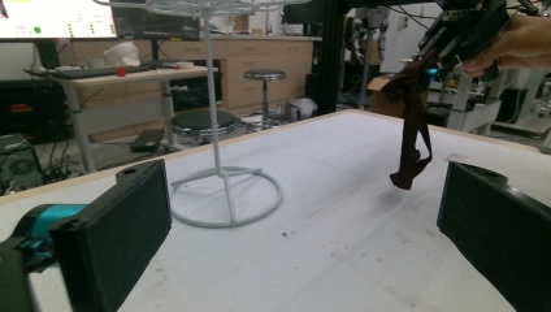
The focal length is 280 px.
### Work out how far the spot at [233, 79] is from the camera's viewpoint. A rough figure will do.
Approximately 300 cm.

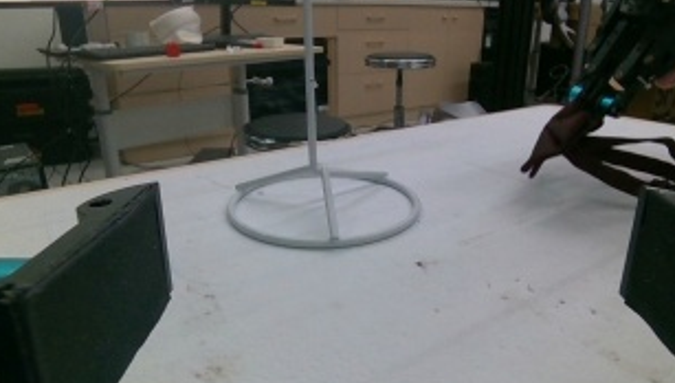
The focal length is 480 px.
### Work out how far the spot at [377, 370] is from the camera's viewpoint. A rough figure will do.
Approximately 19 cm.

